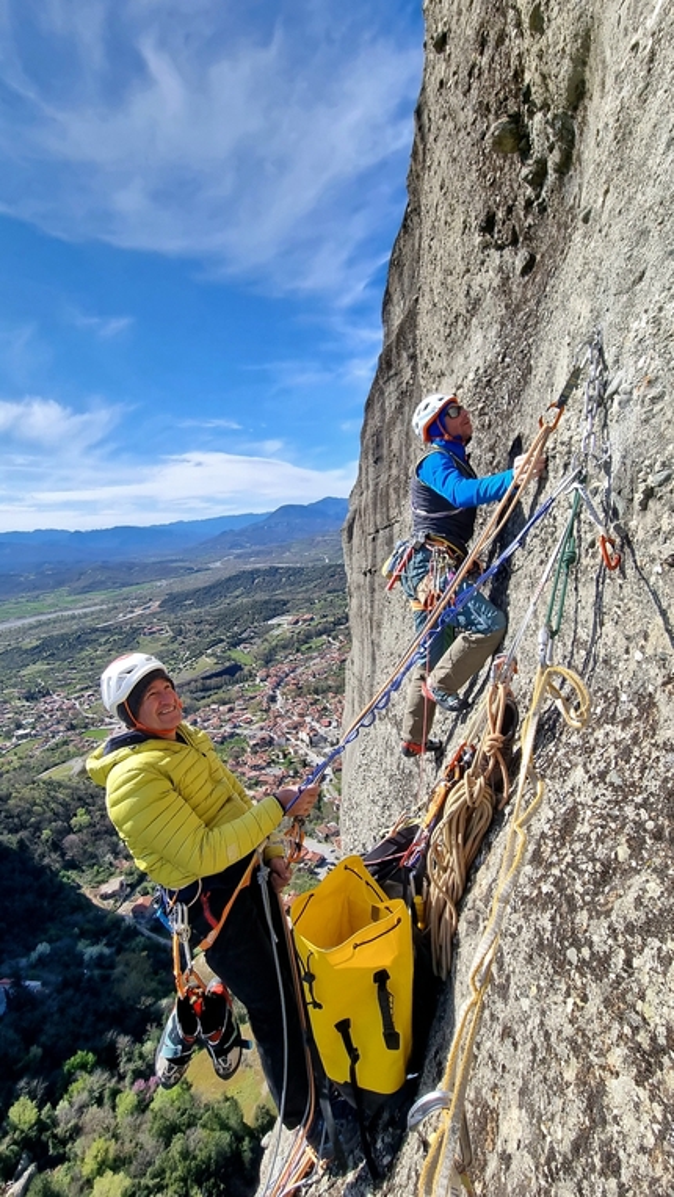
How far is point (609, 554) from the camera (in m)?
2.29
